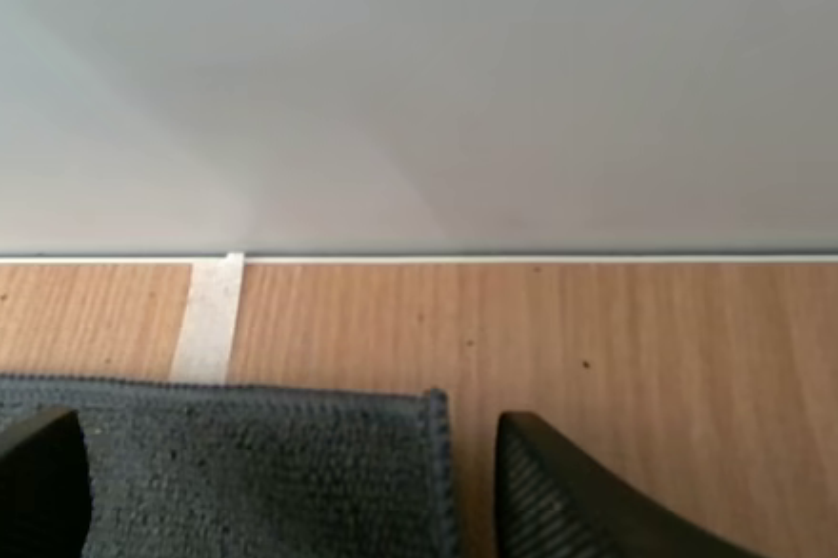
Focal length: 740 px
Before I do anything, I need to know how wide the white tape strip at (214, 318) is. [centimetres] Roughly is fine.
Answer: Around 1 cm
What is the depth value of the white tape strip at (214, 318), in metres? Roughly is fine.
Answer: Around 0.14 m
